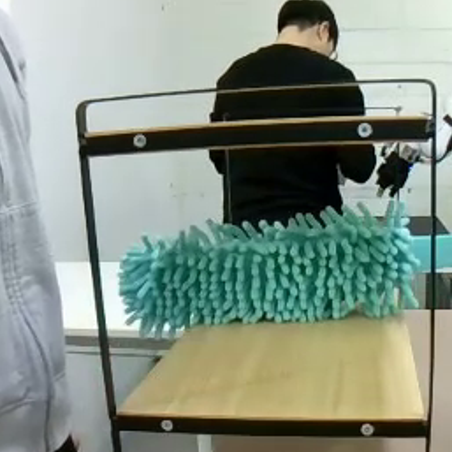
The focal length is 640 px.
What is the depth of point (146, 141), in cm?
35.7
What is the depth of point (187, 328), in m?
0.607
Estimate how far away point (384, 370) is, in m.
0.454
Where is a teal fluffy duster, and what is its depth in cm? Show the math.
Location: (338, 264)
Edges: (122, 288), (416, 257)
Apparent size = sqrt((416 - 122)^2 + (288 - 257)^2) = 296 px
Actual size ≈ 28.3 cm
Depth = focal length * actual size / apparent size = 640 * 28.3 / 296 = 61.2 cm
